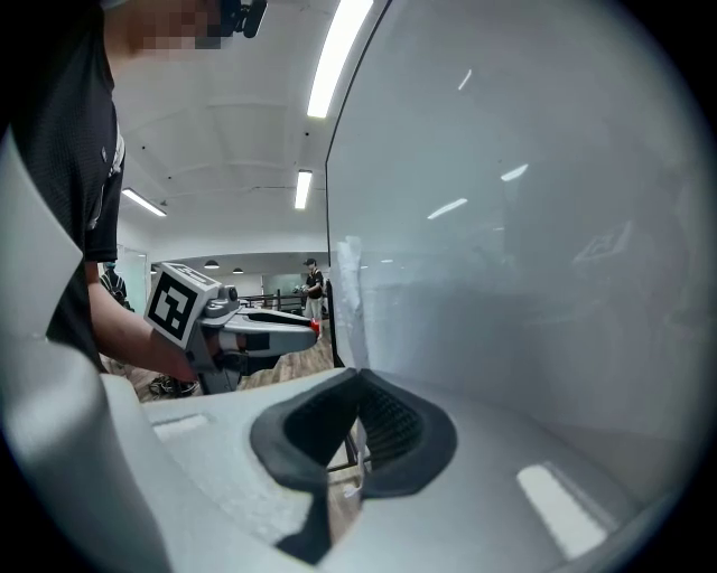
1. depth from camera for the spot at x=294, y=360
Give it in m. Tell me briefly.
The spot at x=294, y=360 appears at a camera distance of 2.589 metres.
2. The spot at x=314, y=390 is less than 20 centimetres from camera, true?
Yes
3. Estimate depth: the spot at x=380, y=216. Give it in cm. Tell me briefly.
The spot at x=380, y=216 is at a depth of 26.8 centimetres.
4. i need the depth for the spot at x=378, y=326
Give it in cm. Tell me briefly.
The estimated depth of the spot at x=378, y=326 from the camera is 29.6 centimetres.
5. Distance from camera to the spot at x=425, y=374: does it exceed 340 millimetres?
No
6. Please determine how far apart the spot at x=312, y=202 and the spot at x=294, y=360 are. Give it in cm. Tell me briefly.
The distance from the spot at x=312, y=202 to the spot at x=294, y=360 is 342.4 centimetres.
